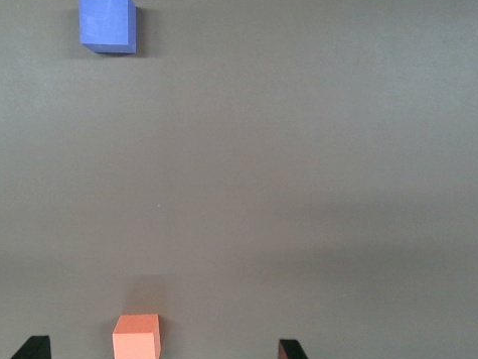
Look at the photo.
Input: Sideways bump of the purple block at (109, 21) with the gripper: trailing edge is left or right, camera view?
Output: right
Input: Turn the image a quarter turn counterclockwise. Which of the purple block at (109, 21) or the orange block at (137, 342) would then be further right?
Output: the orange block
